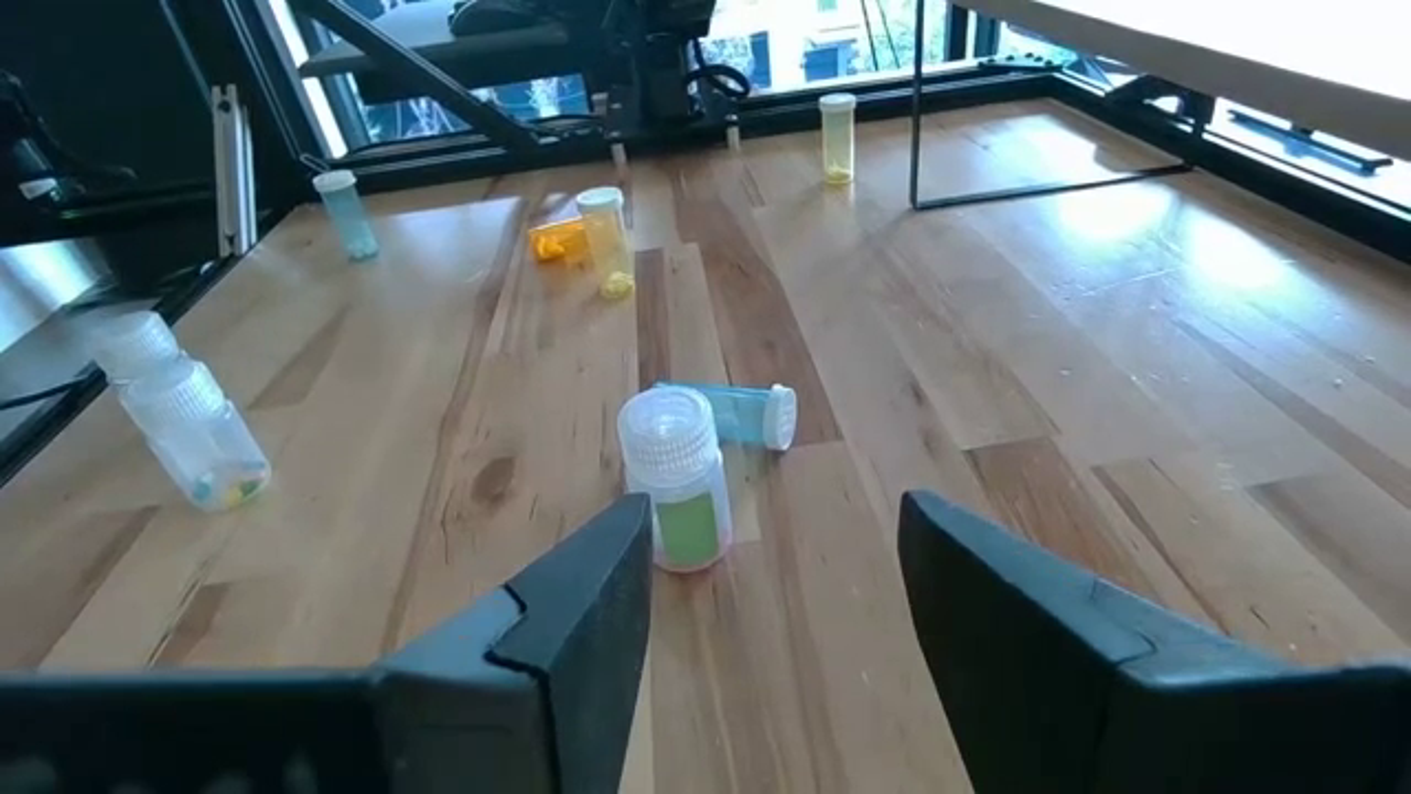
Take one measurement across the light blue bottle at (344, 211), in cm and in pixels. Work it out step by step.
Real size: about 6.5 cm
Opposite edges: (331, 173), (360, 258)
Size in pixels = sqrt((360 - 331)^2 + (258 - 173)^2) = 90 px
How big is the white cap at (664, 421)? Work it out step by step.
Real size: about 3.4 cm
Opposite edges: (658, 386), (677, 484)
Size in pixels = sqrt((677 - 658)^2 + (484 - 386)^2) = 100 px
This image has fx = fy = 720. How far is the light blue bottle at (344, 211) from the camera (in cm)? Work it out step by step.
Distance from the camera = focal length * real size / size in pixels = 720 * 6.5 / 90 = 52.0 cm
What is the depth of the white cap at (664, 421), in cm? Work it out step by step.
Distance from the camera = focal length * real size / size in pixels = 720 * 3.4 / 100 = 24.5 cm
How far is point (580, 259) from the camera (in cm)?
49.2
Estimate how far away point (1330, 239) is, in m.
0.404
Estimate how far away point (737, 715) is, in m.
0.211
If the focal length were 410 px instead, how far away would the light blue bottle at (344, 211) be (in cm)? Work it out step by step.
Distance from the camera = focal length * real size / size in pixels = 410 * 6.5 / 90 = 29.6 cm
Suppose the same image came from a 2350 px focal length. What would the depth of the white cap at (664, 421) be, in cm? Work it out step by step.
Distance from the camera = focal length * real size / size in pixels = 2350 * 3.4 / 100 = 79.9 cm
